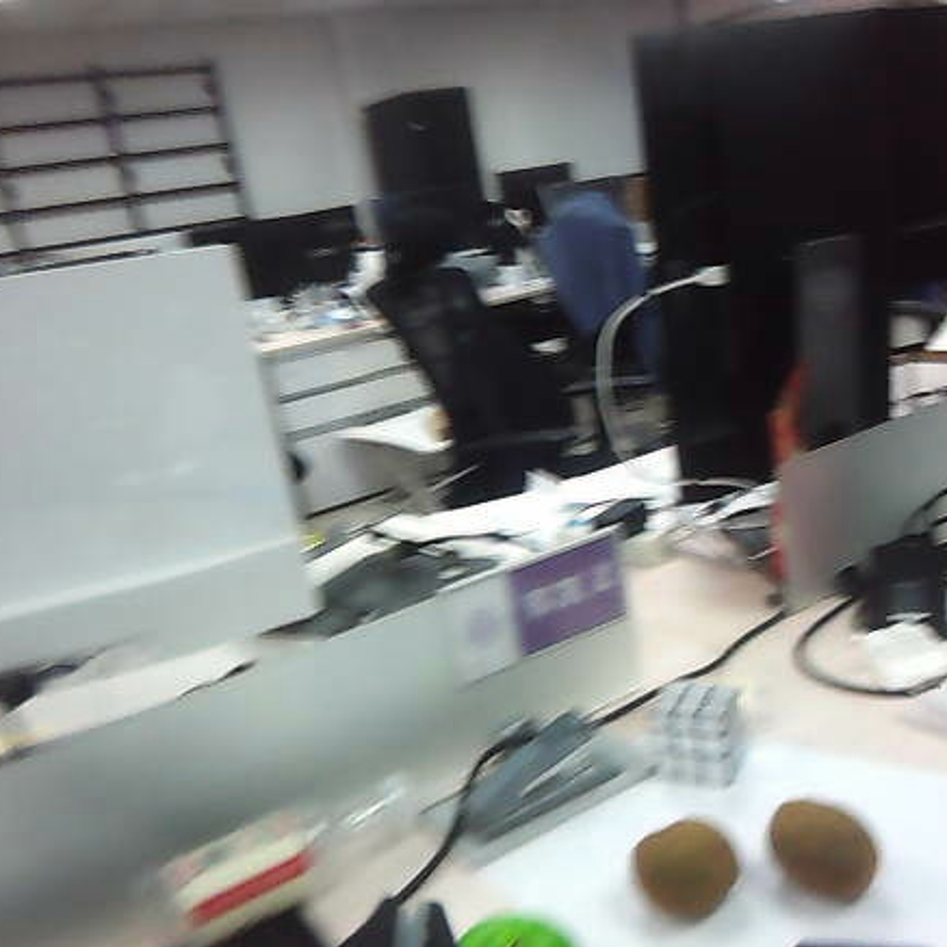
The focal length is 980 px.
Width-wise, the kiwis at [685, 865] comes in at 6.2 centimetres.
The distance between the lens and the kiwis at [685, 865] is 60.9 centimetres.
